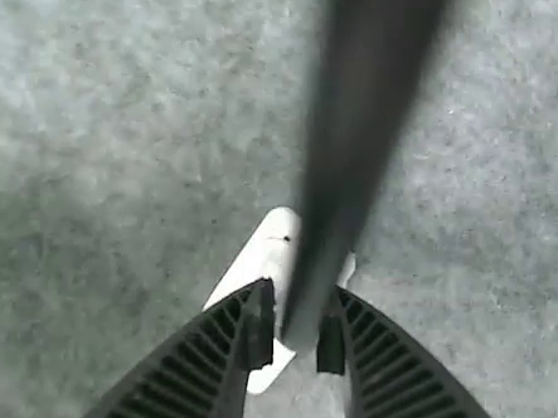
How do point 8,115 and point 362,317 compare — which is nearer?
point 362,317

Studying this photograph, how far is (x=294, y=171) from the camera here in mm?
180

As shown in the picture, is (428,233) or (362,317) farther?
(428,233)

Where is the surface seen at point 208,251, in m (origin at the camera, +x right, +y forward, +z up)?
(-0.022, 0.184, -0.013)

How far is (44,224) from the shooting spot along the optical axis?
0.620 ft

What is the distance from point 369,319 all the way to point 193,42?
110mm

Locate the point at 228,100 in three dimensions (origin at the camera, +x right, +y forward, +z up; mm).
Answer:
(-16, 182, 35)

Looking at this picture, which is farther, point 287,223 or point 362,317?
point 287,223

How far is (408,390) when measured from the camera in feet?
0.311

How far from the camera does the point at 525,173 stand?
0.173 meters

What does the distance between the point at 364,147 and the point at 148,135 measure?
6.9 centimetres

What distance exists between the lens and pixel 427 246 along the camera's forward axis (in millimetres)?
176

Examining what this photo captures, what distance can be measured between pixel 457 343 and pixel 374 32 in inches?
4.01

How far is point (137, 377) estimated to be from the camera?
0.314 ft

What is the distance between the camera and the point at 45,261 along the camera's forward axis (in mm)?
189

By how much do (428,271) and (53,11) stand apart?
14.4 centimetres

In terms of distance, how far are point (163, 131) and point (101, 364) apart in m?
0.077

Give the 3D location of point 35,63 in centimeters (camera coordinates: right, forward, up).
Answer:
(-7.6, 18.8, 4.6)

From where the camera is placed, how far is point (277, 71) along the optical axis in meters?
0.181

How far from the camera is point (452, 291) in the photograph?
0.575 feet

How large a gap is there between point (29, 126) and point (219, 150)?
60mm
